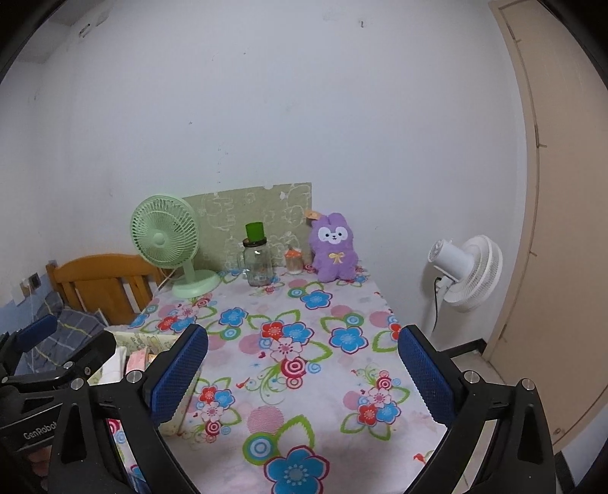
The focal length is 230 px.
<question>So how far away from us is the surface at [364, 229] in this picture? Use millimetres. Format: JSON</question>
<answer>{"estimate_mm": 793}</answer>
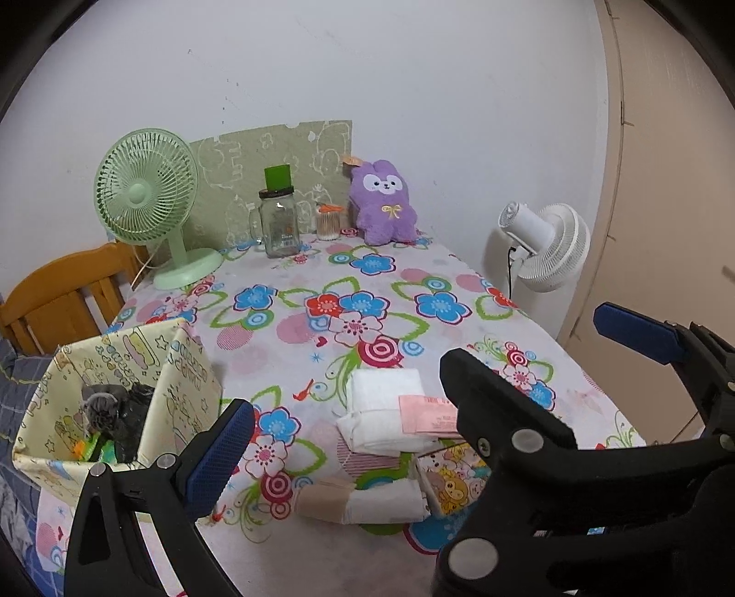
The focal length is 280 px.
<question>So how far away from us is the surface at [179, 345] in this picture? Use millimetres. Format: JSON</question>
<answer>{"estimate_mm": 188}</answer>
